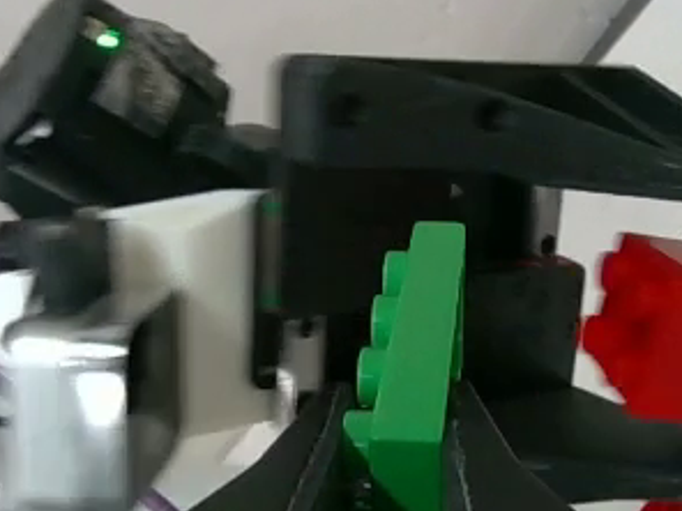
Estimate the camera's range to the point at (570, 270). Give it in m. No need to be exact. 0.26
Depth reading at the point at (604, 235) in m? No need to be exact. 0.68
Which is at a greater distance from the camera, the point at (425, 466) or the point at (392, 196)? point at (392, 196)
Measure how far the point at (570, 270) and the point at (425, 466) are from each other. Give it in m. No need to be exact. 0.16
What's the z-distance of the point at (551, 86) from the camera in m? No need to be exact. 0.23
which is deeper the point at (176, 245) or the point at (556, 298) point at (556, 298)
